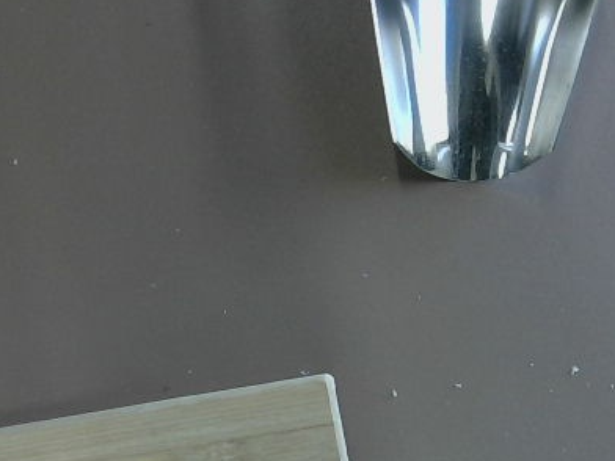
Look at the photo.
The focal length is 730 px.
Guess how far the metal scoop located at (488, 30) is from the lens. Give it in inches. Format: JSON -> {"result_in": 12}
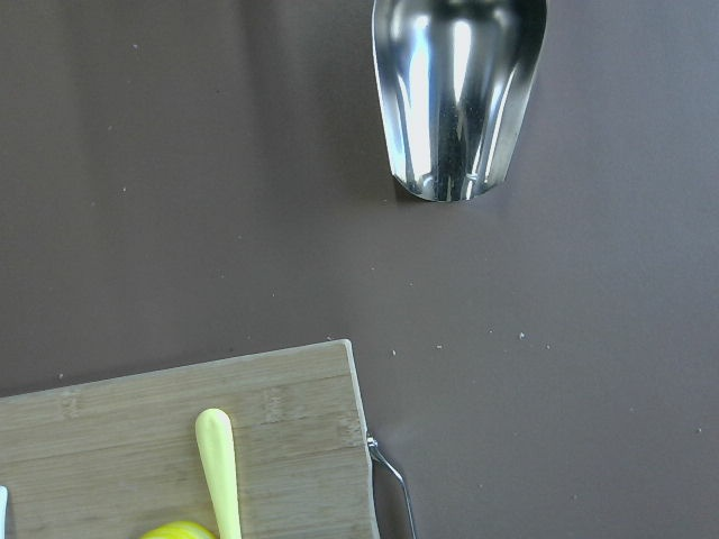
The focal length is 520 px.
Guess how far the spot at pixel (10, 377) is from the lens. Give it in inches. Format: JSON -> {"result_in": 14}
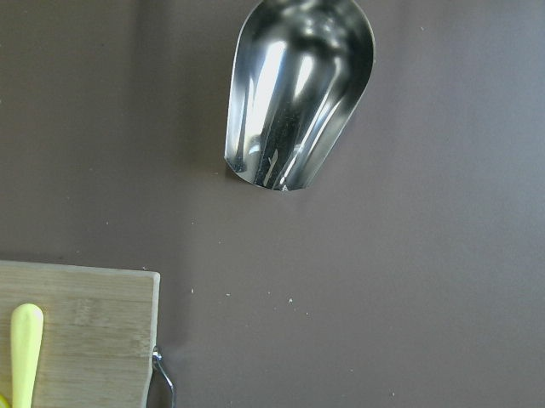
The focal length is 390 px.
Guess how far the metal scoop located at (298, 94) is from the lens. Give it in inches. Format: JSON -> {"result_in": 12}
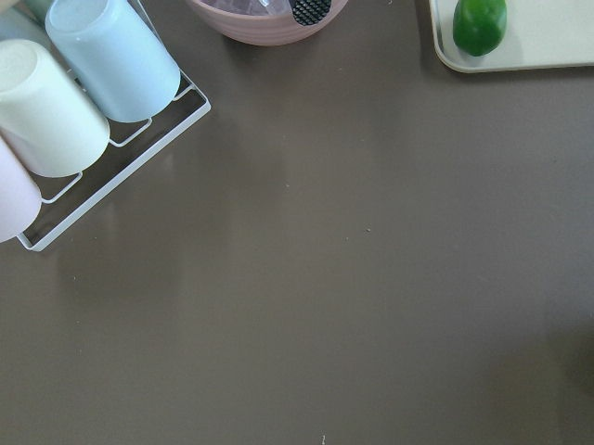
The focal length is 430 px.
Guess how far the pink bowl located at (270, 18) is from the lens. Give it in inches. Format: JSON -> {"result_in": 14}
